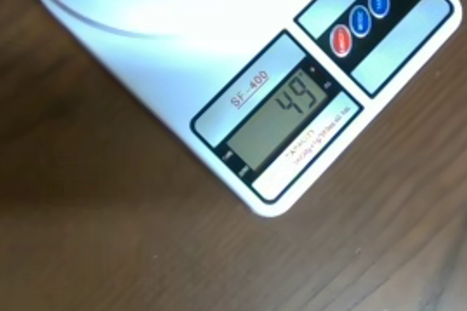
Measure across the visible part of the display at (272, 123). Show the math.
Physical size ~ 5.1 cm
Endpoints: (240, 157), (314, 81)
Size in pixels = sqrt((314 - 240)**2 + (157 - 81)**2) = 106 px
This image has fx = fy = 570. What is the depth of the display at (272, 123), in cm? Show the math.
Depth = focal length * physical size / size in pixels = 570 * 5.1 / 106 = 27.4 cm
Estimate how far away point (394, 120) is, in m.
0.292
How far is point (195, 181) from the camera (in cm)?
28.0
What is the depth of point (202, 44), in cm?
26.9
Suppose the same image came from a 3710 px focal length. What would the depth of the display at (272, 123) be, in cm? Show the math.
Depth = focal length * physical size / size in pixels = 3710 * 5.1 / 106 = 178.5 cm
